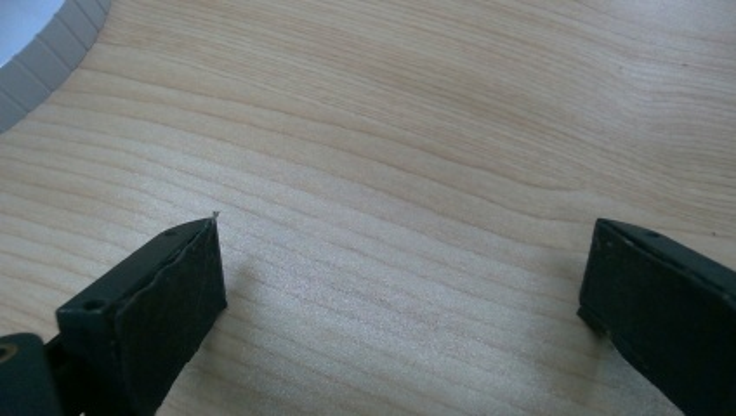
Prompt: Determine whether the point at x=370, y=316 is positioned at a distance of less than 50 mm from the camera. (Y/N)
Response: N.

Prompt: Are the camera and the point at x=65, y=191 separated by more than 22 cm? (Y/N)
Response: N.

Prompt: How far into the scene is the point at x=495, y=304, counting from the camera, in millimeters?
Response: 96 mm.

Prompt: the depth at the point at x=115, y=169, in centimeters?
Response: 11.5 cm.

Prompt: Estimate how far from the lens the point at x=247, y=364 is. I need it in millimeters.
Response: 90 mm.

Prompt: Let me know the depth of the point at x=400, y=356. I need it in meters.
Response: 0.091 m.

